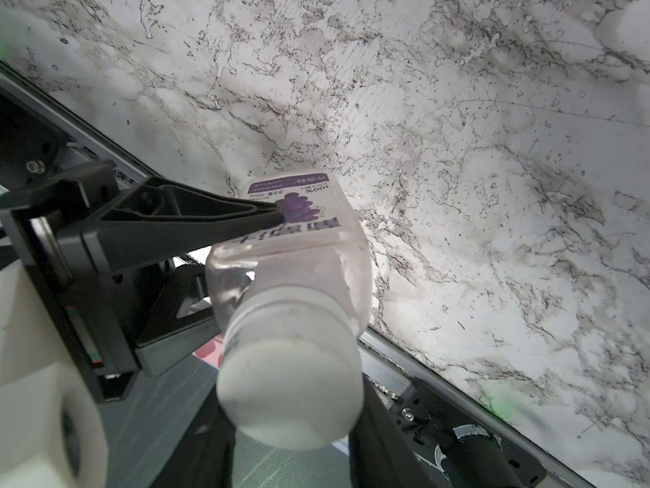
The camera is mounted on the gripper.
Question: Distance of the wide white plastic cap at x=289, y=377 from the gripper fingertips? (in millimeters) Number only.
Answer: 28

